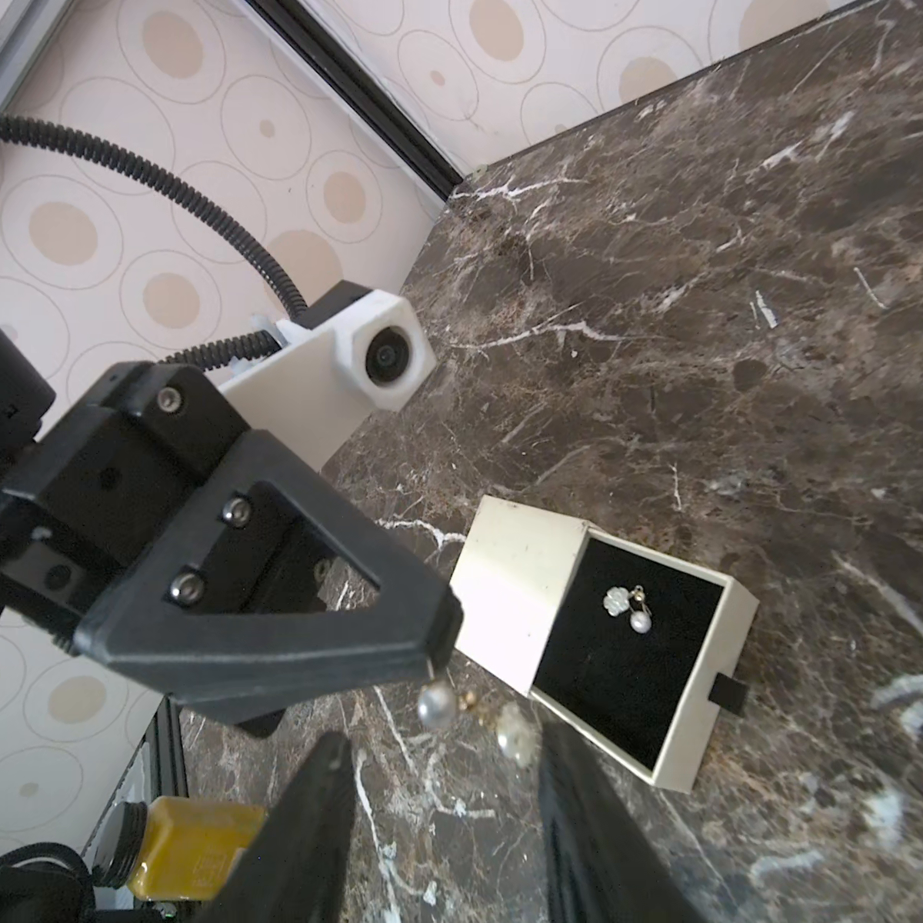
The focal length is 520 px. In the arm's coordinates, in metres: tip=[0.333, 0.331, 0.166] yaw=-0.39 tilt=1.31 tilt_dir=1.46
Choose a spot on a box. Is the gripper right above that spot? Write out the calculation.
Box: at (625, 684)
Going straight down, the gripper lands at: (767, 848)
Error right in the image ≈ -0.028 m
Error up in the image ≈ 0.052 m
Image right, in the arm's axes = (cos(yaw), sin(yaw)) = (cos(-0.39), sin(-0.39)) = (0.925, -0.380)
Image up, in the arm's axes = (-sin(yaw), cos(yaw)) = (0.380, 0.925)
Move = error right · image right + error up · image up = -0.028 · (0.925, -0.380) + 0.052 · (0.380, 0.925) = (-0.006, 0.059) m
Target = tip + move = (0.333, 0.331) + (-0.006, 0.059) = (0.327, 0.390) m
Length of the move = √((-0.006)² + 0.059²) = 0.059 m
Lined up (within 0.02 m)? 0.059 ≥ 0.02, so no
